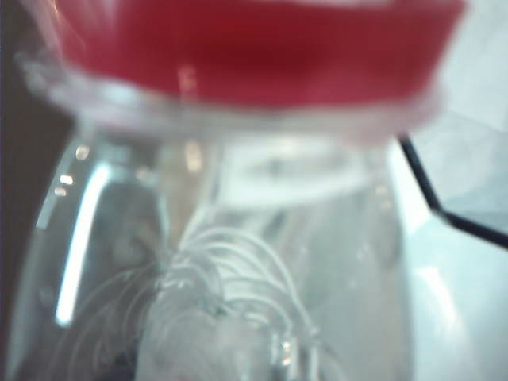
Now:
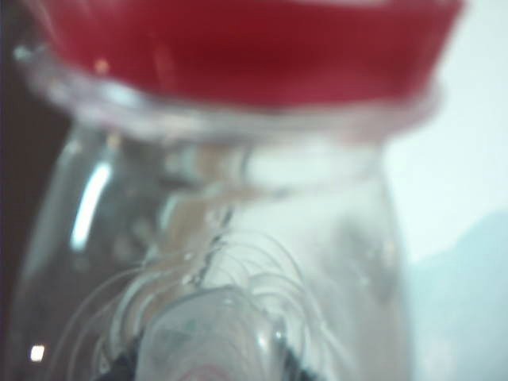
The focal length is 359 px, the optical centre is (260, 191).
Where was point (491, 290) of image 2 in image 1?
[450, 239]
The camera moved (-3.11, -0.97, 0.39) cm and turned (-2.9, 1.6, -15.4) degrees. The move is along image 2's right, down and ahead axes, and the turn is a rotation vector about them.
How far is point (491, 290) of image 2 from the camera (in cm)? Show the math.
Same point in image 1: (450, 239)
Lens distortion: small
With the camera's turn undone = (450, 239) rotated by (2.9, -1.6, 15.4) degrees = (419, 267)
Disparity in x = 419 − 491 = -72 px
Pixels from centre = 419 − 260 = 159 px
Depth = (focal length × move right − pixels from centre × move ahead) / disparity = (359 × (-3.11) − 159 × 0.39) / (-72) = (-1116.49 − 62.01) / (-72) = -1178.5 / (-72) = 16.4 cm
